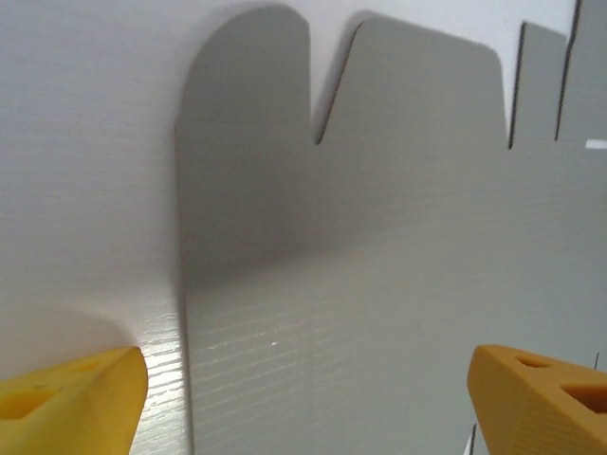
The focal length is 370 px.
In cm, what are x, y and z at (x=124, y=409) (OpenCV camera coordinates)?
(-4.0, 4.1, 8.4)

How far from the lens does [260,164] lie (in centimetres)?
10.1

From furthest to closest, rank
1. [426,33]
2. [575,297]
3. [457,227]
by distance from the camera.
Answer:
[575,297]
[457,227]
[426,33]

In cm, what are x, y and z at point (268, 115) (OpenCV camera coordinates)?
(-0.8, -3.0, 10.0)

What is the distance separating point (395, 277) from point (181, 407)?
8.2 centimetres

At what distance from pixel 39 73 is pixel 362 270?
102 millimetres

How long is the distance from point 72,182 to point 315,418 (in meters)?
0.104

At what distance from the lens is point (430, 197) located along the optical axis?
13.9 cm

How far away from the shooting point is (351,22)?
0.354ft

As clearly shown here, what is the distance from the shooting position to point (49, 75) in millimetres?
73

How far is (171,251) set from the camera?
92 mm

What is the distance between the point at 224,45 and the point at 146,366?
82 millimetres

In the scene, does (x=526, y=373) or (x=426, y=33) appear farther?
(x=426, y=33)

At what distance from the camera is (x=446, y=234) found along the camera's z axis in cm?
14.8

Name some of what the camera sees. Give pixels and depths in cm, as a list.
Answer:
- sheet [379,238]: 12.9 cm

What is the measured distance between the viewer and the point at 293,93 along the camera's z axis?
0.335ft

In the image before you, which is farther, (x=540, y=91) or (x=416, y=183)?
(x=540, y=91)

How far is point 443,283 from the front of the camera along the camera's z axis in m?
0.153
